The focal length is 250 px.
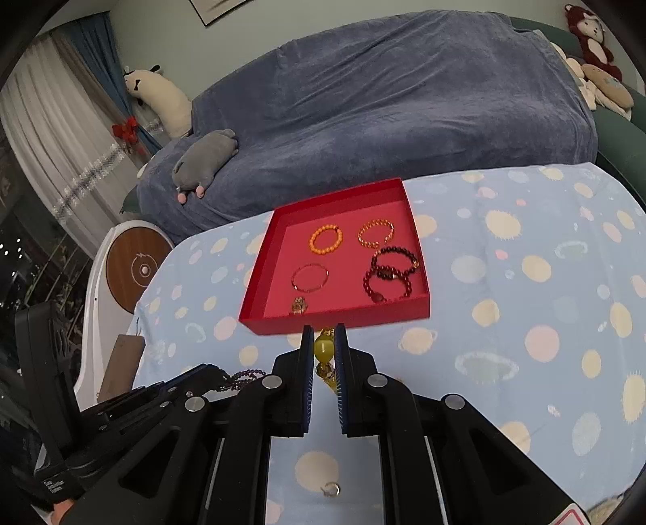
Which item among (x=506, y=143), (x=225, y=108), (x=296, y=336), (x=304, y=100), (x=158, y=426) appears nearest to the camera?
(x=158, y=426)

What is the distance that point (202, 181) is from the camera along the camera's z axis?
3.435 ft

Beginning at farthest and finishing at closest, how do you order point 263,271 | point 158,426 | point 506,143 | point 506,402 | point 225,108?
point 225,108 > point 506,143 > point 263,271 > point 506,402 > point 158,426

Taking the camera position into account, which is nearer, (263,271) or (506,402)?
(506,402)

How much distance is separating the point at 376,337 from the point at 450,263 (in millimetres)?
141

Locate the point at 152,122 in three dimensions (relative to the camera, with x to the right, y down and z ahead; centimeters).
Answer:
(-135.8, -118.1, 137.1)

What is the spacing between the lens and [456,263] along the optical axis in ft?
0.998

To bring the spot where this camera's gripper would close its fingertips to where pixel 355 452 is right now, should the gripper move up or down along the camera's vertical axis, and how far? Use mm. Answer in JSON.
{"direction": "down", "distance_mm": 147}

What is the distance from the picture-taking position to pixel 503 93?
25.72 inches

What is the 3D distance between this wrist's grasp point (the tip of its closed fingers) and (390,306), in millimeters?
146

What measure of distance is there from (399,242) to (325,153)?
0.633 m

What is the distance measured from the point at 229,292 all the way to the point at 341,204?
26.3cm

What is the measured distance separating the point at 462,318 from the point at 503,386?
95 millimetres

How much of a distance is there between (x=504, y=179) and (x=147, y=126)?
7.207 feet

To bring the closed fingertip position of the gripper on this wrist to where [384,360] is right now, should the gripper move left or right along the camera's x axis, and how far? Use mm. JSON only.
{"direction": "right", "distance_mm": 66}

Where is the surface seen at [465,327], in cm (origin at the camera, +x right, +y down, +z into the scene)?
(16.0, 6.3, 24.6)

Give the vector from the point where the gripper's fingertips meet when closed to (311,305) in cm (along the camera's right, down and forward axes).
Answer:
(-1.9, 1.1, 22.2)

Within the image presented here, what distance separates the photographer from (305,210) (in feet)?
1.516

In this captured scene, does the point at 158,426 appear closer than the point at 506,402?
Yes

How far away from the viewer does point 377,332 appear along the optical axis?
0.287 meters

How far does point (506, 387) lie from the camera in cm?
18.4

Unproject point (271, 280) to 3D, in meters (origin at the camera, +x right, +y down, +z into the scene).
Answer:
(-0.088, 0.013, 0.410)

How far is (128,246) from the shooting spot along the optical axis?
0.930 meters

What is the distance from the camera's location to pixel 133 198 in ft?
3.545

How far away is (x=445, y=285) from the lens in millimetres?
291

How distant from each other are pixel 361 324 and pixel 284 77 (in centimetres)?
136.1

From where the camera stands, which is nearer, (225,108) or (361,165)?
(361,165)
